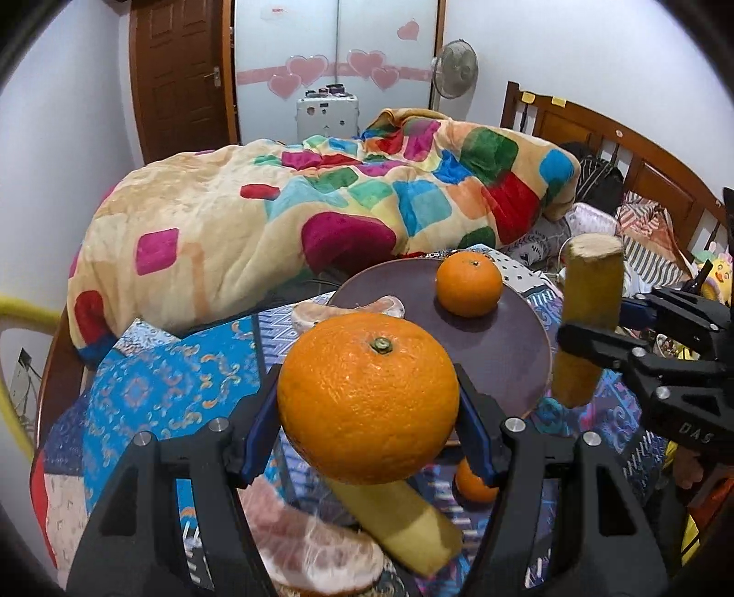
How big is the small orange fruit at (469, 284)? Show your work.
True size ≈ 5.9 cm
Endpoints: (469, 251), (469, 317)
Size in pixels = 317 − 251 = 66 px
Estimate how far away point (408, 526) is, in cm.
10.6
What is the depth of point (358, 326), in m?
0.096
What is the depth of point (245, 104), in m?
1.395
